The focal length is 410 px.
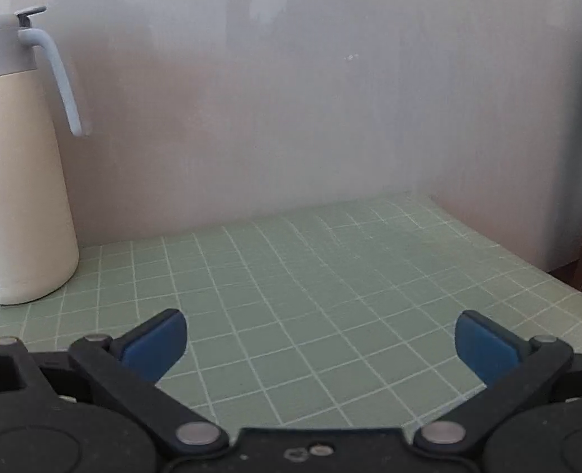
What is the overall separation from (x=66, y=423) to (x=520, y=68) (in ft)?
2.508

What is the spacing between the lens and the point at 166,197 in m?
0.476

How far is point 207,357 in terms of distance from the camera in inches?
11.32

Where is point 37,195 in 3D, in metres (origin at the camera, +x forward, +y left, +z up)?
(0.324, 0.229, 0.034)

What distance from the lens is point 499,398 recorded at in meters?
0.063

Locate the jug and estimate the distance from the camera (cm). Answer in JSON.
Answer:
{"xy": [5, 171], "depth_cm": 29.4}

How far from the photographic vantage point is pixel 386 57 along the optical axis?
509mm

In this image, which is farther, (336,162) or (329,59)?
(336,162)

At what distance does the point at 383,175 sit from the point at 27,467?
567mm

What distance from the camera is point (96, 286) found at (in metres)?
0.369

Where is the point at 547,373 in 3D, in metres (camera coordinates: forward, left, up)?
(0.069, -0.051, -0.028)

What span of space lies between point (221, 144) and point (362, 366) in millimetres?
311

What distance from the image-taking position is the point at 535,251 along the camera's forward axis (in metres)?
0.786

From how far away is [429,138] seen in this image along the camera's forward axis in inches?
22.83

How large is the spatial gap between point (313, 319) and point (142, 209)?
0.849ft

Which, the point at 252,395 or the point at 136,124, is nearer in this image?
the point at 252,395

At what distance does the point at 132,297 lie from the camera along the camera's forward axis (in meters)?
0.355

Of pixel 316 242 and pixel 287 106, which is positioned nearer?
pixel 316 242
